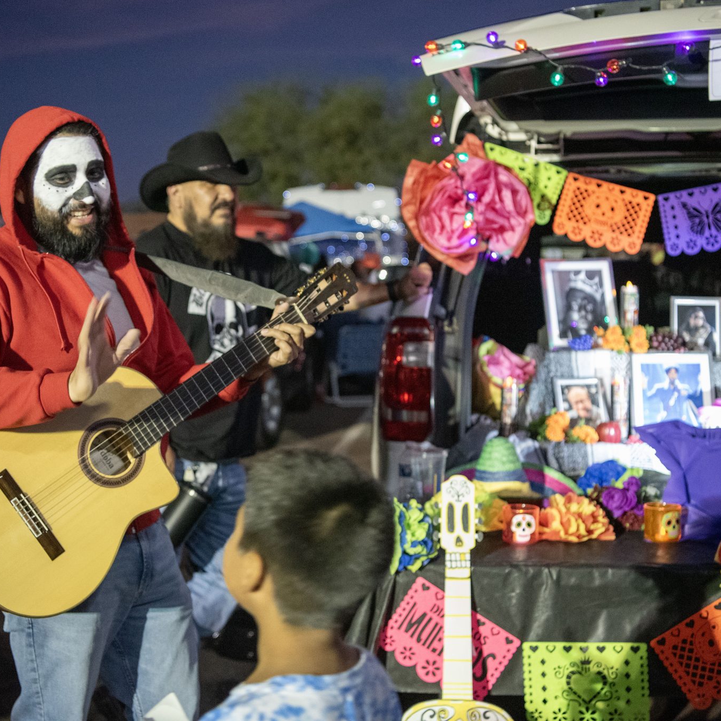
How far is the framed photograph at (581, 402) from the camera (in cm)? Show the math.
Edges: (555, 401), (604, 402)
True size ≈ 23.9 cm
Size in pixels = √((604 − 555)² + (402 − 401)²) = 49 px
Focal length ≈ 1020 px
Distance from the camera = focal length × true size ÷ size in pixels = 1020 × 23.9 ÷ 49 = 497.5 cm
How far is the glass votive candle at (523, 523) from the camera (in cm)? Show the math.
Edges: (521, 503), (521, 545)
True size ≈ 15.9 cm
Size in pixels = 545 − 503 = 42 px
Distance from the camera = focal length × true size ÷ size in pixels = 1020 × 15.9 ÷ 42 = 386.1 cm
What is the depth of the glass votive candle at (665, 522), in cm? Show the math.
Edges: (662, 502), (662, 542)
True size ≈ 15.4 cm
Size in pixels = 542 − 502 = 40 px
Distance from the camera = focal length × true size ÷ size in pixels = 1020 × 15.4 ÷ 40 = 392.7 cm
